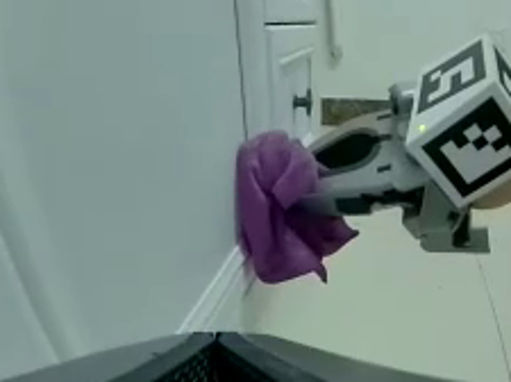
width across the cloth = 7.4 cm
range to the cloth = 27.1 cm
